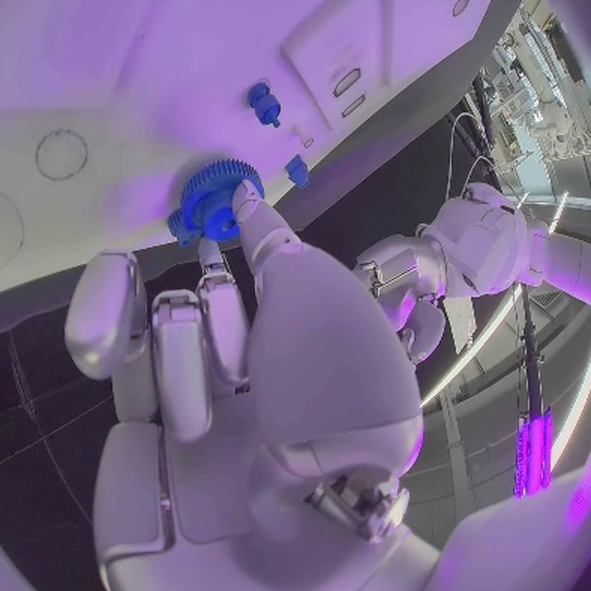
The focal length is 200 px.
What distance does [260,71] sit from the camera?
7.7 centimetres

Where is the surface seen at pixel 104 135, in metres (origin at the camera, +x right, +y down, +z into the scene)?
(-0.078, -0.052, 0.048)

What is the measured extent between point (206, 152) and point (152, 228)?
72 mm

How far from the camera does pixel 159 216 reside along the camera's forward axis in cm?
12.7

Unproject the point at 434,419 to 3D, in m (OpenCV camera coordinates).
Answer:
(1.997, 1.432, 2.375)

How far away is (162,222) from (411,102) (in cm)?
35.8

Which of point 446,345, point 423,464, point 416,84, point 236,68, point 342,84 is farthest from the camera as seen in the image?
point 423,464

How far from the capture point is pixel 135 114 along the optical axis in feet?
0.174

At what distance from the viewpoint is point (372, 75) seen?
0.398 feet

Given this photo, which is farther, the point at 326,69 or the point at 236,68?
the point at 326,69

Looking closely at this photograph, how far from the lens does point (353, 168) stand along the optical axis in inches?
15.47

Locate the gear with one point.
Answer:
[216, 198]

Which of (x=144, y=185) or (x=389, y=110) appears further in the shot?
(x=389, y=110)

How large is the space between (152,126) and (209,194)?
2.13 inches

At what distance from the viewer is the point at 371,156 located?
1.276 feet

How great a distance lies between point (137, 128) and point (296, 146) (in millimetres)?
147

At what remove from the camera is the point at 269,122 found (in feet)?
0.312

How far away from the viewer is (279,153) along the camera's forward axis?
16.8 cm
